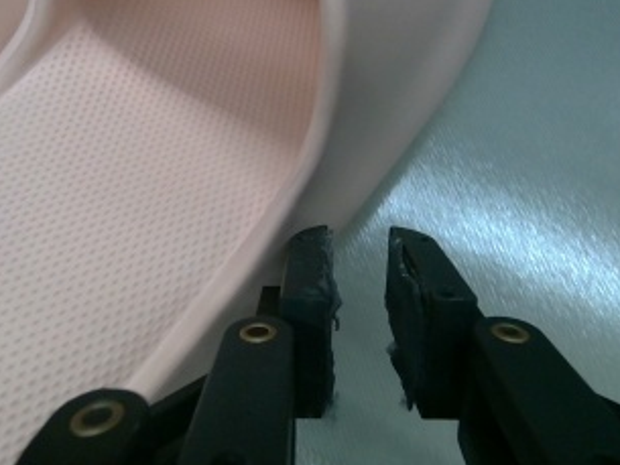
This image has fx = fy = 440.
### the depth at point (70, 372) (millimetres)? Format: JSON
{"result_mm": 128}

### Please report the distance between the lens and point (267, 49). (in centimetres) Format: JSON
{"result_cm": 20.1}

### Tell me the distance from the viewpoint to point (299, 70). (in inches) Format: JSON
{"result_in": 7.8}

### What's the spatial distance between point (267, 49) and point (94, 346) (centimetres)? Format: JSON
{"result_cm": 14.2}

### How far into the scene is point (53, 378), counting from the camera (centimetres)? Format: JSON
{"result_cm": 12.7}

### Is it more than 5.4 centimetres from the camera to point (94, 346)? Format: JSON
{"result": true}

